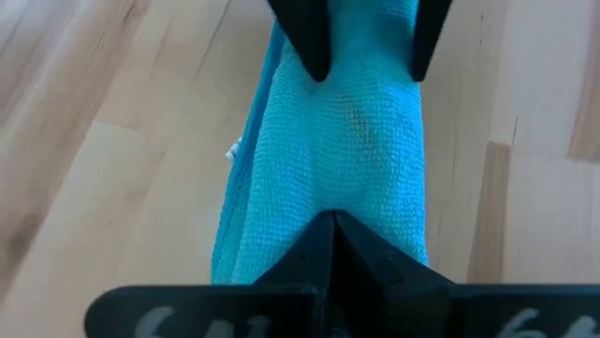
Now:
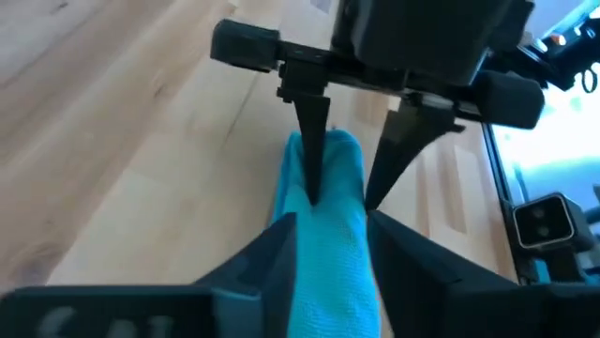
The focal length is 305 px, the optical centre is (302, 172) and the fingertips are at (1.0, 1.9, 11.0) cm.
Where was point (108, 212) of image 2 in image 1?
[78, 171]
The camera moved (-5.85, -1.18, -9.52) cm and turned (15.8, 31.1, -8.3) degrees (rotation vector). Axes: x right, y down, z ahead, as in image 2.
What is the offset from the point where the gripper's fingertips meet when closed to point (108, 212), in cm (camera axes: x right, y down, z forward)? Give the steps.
Same point in image 1: (78, 171)
Lens distortion: small
Without the rotation = (78, 171) rotated by (-15.8, -31.1, 8.3) degrees = (-456, 214)
Shift in x = -456 - 108 = -564 px
Pixels from centre = -456 - 302 = -758 px
Depth = (focal length * move right - pixels from centre * move ahead) / shift = (305 * (-5.85) - (-758) * (-9.52)) / (-564) = (-1784.25 - 7216.16) / (-564) = -9000.41 / (-564) = 16.0 cm
Right of the camera = (x - centre x) * depth / focal length = (108 - 302) * 16.0 / 305 = -10.2 cm
Down from the camera = (y - centre y) * depth / focal length = (212 - 172) * 16.0 / 305 = 2.1 cm
From the fingertips = (right, down, depth) - fingertips = (-10.2, 2.1, 16.0) - (1.0, 1.9, 11.0) = (-11.2, 0.2, 5.0) cm
Between the fingers? no
